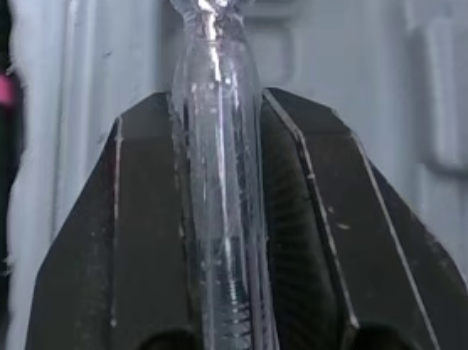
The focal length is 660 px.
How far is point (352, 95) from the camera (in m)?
0.127
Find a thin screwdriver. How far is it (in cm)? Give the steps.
Position in the image: (212, 83)
Endpoints: (174, 84), (258, 77)
Span in pixels = √((258 - 174)² + (84 - 77)²) = 84 px
True span ≈ 1.3 cm
Distance from the camera = focal length × true span / span in pixels = 660 × 1.3 / 84 = 10.2 cm
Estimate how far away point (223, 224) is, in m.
0.086
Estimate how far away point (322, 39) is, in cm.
12.9
